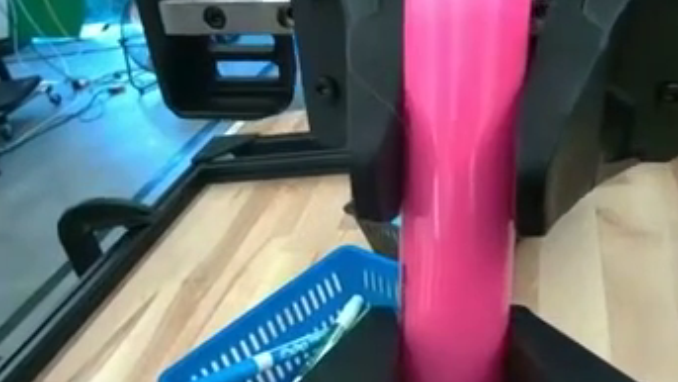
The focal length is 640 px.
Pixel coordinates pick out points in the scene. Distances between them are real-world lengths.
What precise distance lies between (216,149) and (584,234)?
43.4cm

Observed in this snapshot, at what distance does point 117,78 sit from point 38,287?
249.6cm

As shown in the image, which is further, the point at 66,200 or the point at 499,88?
the point at 66,200

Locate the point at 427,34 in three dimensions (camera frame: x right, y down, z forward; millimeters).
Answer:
(12, -21, 87)

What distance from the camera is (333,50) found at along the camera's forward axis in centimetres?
14.5

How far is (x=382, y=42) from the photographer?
10.6 centimetres

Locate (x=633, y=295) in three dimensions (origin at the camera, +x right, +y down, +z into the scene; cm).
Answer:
(19.5, 6.9, 40.5)

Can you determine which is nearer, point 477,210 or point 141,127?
point 477,210

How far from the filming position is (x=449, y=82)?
0.086 m

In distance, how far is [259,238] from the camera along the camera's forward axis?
59.0 cm

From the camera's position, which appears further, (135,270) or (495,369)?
(135,270)

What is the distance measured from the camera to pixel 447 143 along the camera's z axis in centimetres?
8.6

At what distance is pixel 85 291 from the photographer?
21.59 inches

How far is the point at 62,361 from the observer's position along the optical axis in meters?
0.494

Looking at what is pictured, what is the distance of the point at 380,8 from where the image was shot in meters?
0.116

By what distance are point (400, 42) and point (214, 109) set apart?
92mm

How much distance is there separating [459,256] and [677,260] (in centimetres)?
40.4

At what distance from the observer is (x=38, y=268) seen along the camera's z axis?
2.544 meters

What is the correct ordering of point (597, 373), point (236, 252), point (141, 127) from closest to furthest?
point (597, 373) < point (236, 252) < point (141, 127)

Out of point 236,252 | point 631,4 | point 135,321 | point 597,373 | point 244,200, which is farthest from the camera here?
point 244,200

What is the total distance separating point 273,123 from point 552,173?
745mm

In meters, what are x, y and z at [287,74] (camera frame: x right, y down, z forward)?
(-0.014, -0.032, 0.181)
